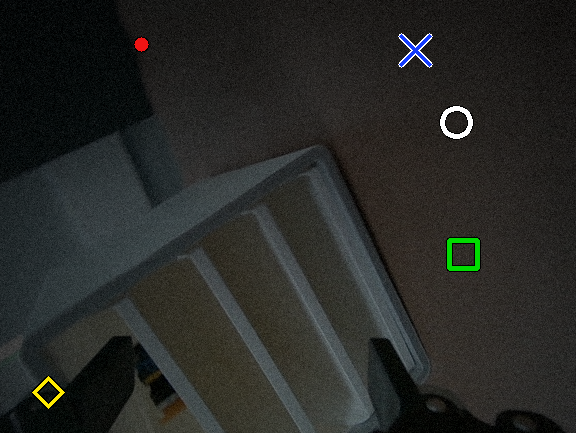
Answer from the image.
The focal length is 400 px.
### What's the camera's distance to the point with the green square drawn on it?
32.5 cm.

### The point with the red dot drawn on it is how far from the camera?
61.0 cm.

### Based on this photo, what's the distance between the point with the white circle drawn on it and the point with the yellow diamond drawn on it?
26.4 cm.

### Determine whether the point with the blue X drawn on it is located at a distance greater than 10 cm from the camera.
Yes.

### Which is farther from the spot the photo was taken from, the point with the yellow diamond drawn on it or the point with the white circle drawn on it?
The point with the white circle drawn on it.

